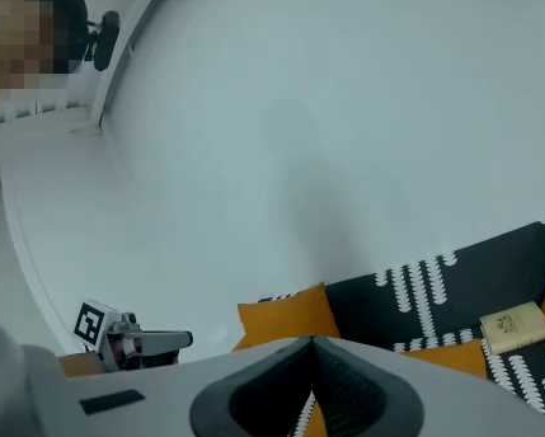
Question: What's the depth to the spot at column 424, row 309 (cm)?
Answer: 50.8

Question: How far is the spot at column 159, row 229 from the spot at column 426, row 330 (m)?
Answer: 1.799

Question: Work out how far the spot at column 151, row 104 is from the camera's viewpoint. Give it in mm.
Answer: 1188

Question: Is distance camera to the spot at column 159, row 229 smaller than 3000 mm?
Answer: Yes.

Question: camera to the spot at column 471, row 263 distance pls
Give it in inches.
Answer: 16.3

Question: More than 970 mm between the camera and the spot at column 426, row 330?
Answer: No.

